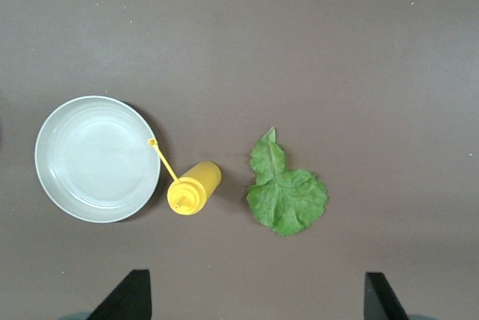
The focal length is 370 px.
Input: To move the view from the yellow mustard bottle seen at (x=193, y=189) over to the green lettuce leaf, should the camera pan left or right?
1: right
2: left
Output: 1
Input: If the wrist rolled 180 degrees so the camera is upside down, would the green lettuce leaf show up to the right or left of the yellow mustard bottle seen at (x=193, y=189)?
1: left
2: right
Output: 1
